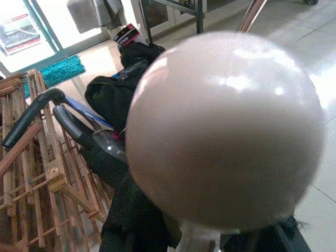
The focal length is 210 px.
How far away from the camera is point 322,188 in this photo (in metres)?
0.760

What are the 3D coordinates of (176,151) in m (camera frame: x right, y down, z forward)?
(0.002, 0.006, 0.053)

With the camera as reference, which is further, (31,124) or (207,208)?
(31,124)

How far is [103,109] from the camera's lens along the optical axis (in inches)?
31.91

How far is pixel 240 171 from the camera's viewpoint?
0.166 ft

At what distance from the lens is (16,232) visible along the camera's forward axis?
22.85 inches

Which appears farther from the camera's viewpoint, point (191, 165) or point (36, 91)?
point (36, 91)

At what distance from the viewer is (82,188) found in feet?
1.932

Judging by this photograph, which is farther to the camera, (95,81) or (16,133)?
(95,81)

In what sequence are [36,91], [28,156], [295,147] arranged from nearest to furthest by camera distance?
[295,147] → [28,156] → [36,91]

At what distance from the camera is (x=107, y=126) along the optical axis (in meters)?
0.811

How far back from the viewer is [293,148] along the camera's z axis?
5.1 cm

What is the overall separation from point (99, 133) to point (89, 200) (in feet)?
0.900

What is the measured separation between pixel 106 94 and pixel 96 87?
0.217 feet

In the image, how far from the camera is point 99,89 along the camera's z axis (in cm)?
84.4

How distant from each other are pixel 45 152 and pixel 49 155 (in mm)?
15

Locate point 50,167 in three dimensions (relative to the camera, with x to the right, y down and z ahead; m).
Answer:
(-0.253, 0.086, 0.461)

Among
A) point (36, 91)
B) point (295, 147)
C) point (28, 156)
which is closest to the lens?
point (295, 147)

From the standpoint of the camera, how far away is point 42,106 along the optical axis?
2.104ft

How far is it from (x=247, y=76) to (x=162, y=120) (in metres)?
0.023

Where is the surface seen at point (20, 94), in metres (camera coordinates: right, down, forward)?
(-0.517, -0.113, 0.747)

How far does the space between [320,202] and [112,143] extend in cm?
74.1
